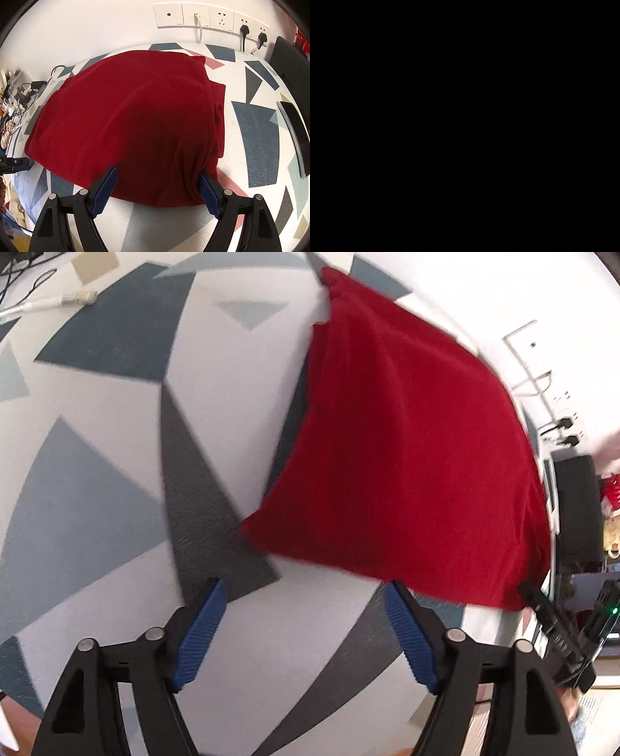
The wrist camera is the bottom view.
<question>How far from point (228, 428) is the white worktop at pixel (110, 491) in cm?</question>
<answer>7.4 cm</answer>
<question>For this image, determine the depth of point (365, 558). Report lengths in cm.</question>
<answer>15.4 cm</answer>
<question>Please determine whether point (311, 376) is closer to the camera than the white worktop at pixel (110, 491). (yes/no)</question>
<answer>no</answer>
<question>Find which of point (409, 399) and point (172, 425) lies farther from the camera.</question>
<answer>point (409, 399)</answer>
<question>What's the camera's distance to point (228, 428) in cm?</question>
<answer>13.5 cm</answer>
